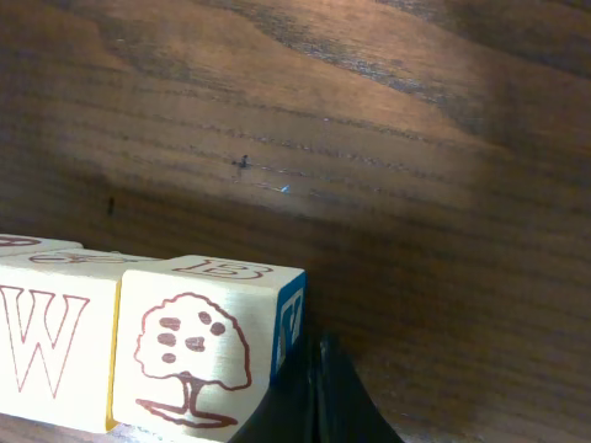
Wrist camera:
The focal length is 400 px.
Give the depth of point (x=152, y=206) relative to the camera. [millimeters] No need to be exact. Don't use digits.
Answer:
one hundred six millimetres
How much distance separates the camera from point (x=377, y=266)? [millimeters] No need to be exact. Don't use digits.
Answer:
ninety-six millimetres
Checking: how far is point (x=511, y=247) from my camera right now? [millimeters] No need to be exact. Don't use digits.
Answer:
ninety millimetres
Estimate the distance from the camera to point (x=530, y=383). [millimeters] No need to be exact. Don't use digits.
Answer:
eighty-nine millimetres
For this image, determine the depth of point (x=170, y=22). [millimeters] No need to be exact. Don't use digits.
Answer:
one hundred five millimetres
Is the camera more than 60 millimetres away from point (x=282, y=49)?
Answer:
yes
